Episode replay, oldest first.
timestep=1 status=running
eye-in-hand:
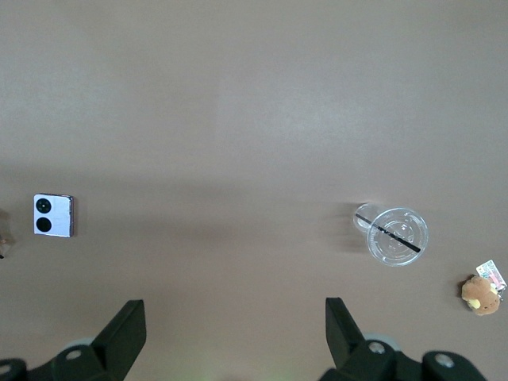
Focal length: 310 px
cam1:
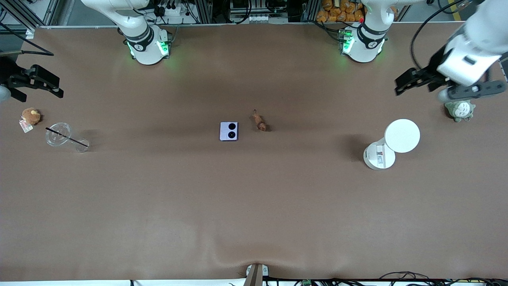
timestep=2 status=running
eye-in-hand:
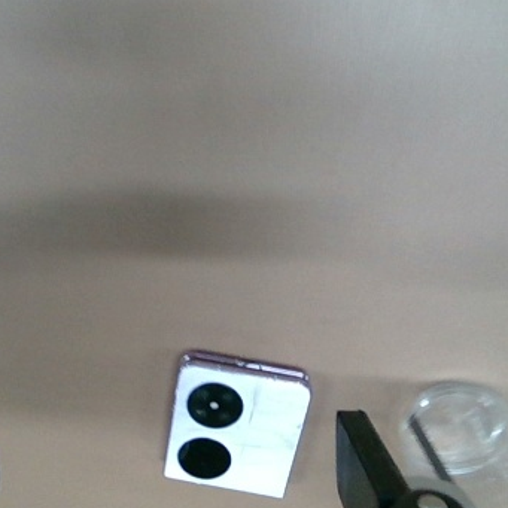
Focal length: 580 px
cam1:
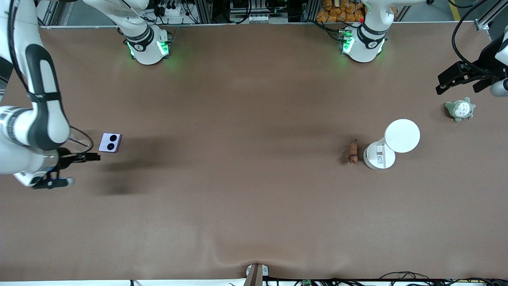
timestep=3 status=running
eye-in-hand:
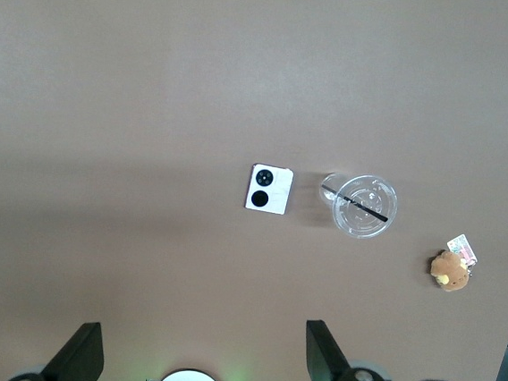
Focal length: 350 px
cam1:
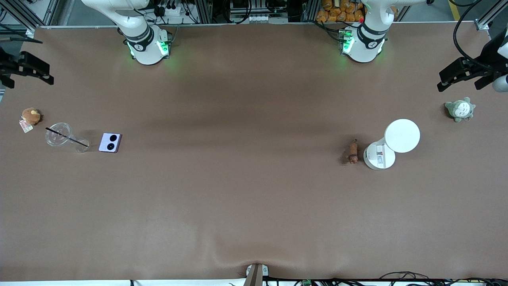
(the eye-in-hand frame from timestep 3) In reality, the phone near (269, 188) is eight centimetres wide.
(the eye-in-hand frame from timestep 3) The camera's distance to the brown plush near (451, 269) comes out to sixty-seven centimetres.
